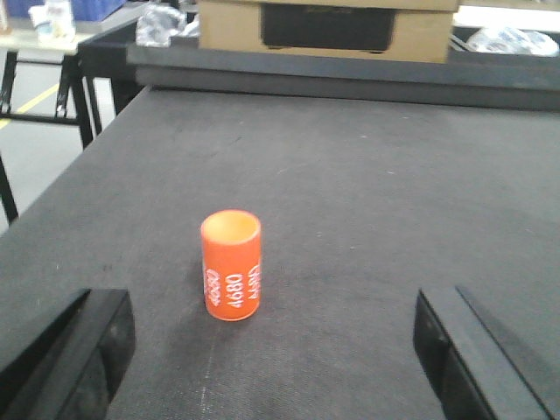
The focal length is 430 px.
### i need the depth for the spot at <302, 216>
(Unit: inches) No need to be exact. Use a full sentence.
Looking through the camera, the spot at <302, 216> is about 19 inches away.

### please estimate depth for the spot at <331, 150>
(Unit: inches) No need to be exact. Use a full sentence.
From where the picture was taken, the spot at <331, 150> is about 25 inches away.

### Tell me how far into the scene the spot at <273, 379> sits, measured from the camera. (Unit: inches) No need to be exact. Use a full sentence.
The estimated depth of the spot at <273, 379> from the camera is 12 inches.

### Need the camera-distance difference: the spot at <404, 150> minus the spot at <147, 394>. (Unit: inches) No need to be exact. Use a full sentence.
How much farther the spot at <404, 150> is than the spot at <147, 394> from the camera: 14 inches.

